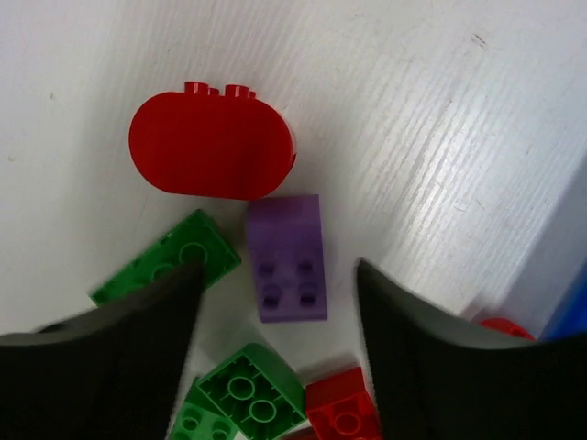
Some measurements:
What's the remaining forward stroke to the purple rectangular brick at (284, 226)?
1.2cm.
